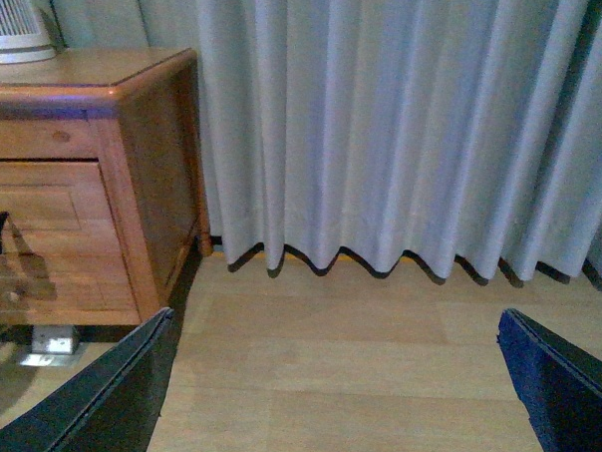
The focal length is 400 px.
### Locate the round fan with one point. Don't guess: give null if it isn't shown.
null

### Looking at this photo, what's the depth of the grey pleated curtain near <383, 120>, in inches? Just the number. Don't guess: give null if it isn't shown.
31.9

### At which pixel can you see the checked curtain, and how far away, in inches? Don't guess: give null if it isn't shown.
null

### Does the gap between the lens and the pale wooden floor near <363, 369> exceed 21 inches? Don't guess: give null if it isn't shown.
yes

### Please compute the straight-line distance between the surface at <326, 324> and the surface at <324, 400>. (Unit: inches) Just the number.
7.3

